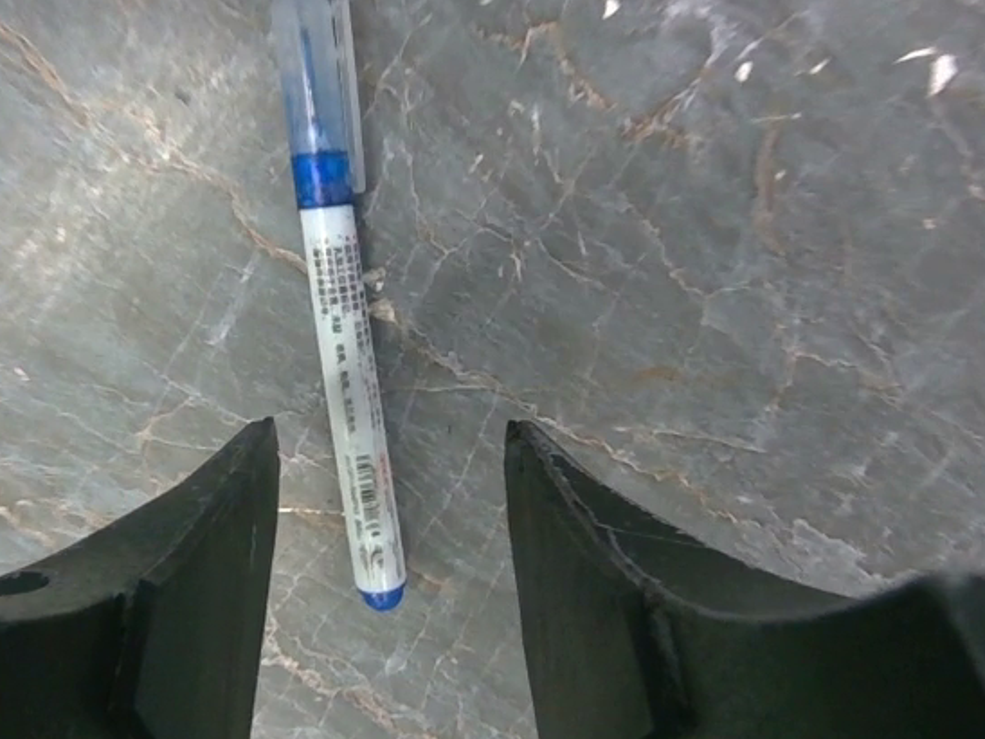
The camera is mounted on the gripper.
Question: How far forward along the approach axis does the translucent pen cap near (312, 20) sit relative to the gripper's fingertips? Measure in inches. Tell me briefly.
Answer: The translucent pen cap: 2.5 inches.

Question: Does the end effector need a leftward or rightward shift to align with the translucent pen cap? Tell me briefly.
Answer: Should be left.

